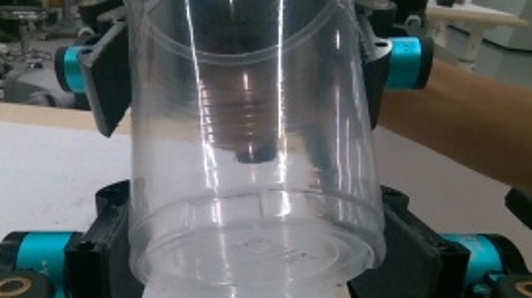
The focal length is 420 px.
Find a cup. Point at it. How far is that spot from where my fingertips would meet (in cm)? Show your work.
Where the fingertips would meet: pixel (244, 236), depth ~ 11.4 cm
Cup: pixel (254, 170), depth ~ 7.8 cm
Forward = object depth - fingertip depth = 7.8 - 11.4 = -3.6 cm
Right of the fingertips ~ -0.1 cm
Down from the fingertips ~ -1.4 cm
Distance = sqrt(forward**2 + right**2 + down**2) = sqrt((-3.6)**2 + (-0.1)**2 + (-1.4)**2) = 3.9 cm
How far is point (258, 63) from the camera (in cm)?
8.1
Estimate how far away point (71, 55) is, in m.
0.15
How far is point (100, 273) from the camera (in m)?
0.08
